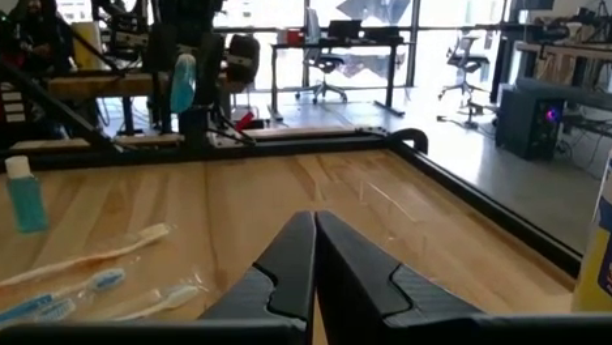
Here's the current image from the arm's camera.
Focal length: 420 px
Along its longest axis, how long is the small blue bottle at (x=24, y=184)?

about 9.2 centimeters

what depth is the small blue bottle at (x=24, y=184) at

about 48.0 centimeters

